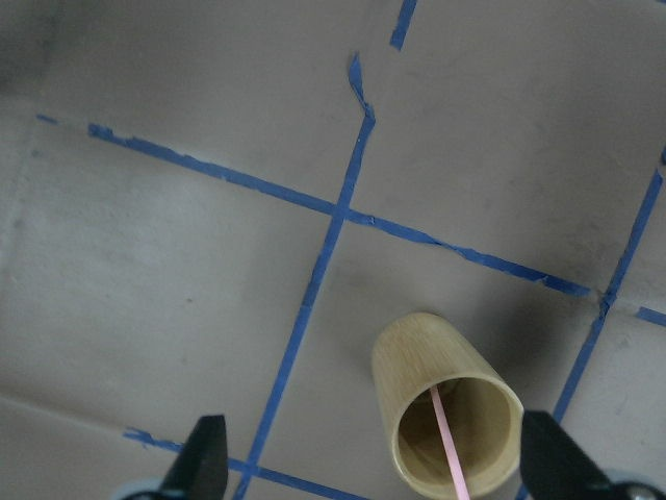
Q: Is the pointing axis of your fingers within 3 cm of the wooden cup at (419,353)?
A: Nope.
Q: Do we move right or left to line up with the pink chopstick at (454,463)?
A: Right.
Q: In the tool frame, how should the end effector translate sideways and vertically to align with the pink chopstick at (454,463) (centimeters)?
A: 6.1 cm right, 8.6 cm down.
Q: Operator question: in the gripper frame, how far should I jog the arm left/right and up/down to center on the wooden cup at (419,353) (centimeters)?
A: 4.3 cm right, 2.5 cm down.
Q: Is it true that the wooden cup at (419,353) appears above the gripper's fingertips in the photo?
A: Yep.
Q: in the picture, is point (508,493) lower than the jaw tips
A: Yep.
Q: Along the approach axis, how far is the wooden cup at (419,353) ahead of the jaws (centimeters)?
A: About 15.7 cm.
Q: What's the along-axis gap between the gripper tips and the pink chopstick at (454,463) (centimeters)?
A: About 13.2 cm.
